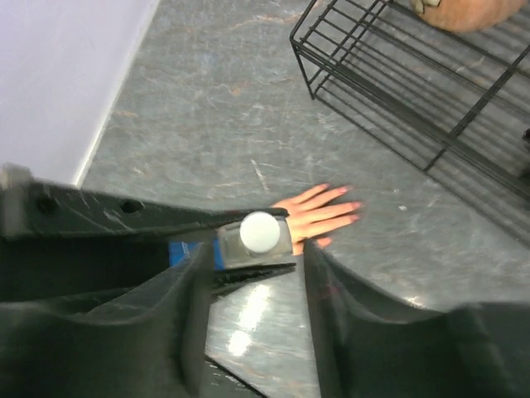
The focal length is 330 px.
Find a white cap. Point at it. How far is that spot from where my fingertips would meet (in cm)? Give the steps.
Where the fingertips would meet: at (259, 245), depth ≈ 14.9 cm
White cap: at (260, 231), depth ≈ 12.6 cm
Forward = object depth - fingertip depth = 12.6 - 14.9 = -2.3 cm
Right of the fingertips ≈ 0.1 cm
Down from the fingertips ≈ -0.8 cm
Distance = sqrt(forward^2 + right^2 + down^2) = sqrt((-2.3)^2 + 0.1^2 + (-0.8)^2) = 2.4 cm
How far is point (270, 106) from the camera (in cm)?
57.1
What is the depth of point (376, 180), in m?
0.497
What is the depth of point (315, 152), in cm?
53.4
